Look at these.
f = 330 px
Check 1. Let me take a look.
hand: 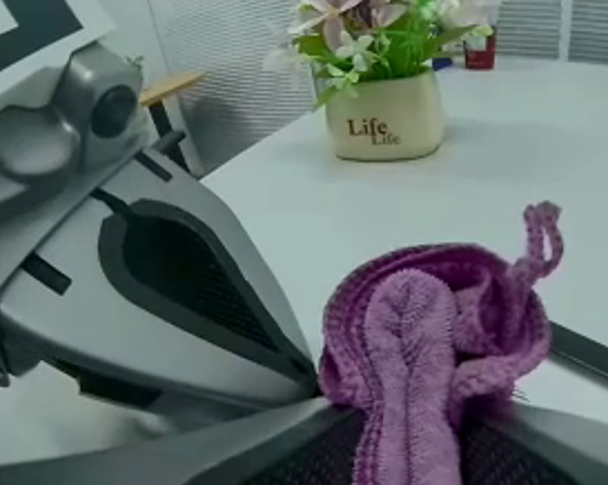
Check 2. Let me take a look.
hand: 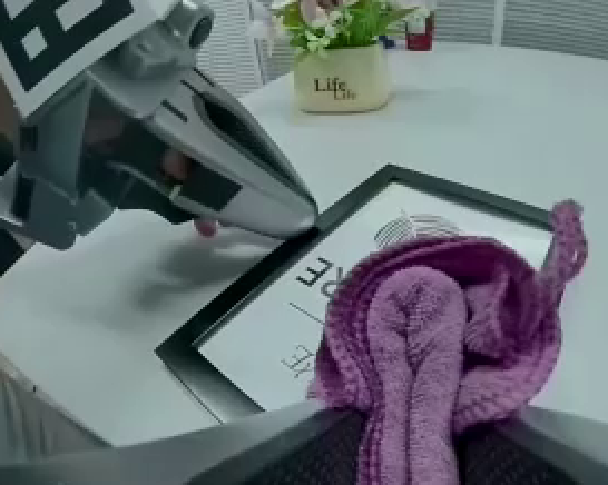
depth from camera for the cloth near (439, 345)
about 9.1 centimetres
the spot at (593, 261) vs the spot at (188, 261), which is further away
the spot at (188, 261)
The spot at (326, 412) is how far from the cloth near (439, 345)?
about 4.0 centimetres
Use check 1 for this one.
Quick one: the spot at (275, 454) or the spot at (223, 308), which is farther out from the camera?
the spot at (223, 308)
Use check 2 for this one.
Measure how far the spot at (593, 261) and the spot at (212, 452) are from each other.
about 21.4 centimetres
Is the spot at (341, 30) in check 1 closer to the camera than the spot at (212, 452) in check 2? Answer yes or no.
no
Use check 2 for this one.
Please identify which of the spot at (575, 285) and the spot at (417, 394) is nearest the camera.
the spot at (417, 394)
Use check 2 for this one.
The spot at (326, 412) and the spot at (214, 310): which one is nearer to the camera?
the spot at (326, 412)
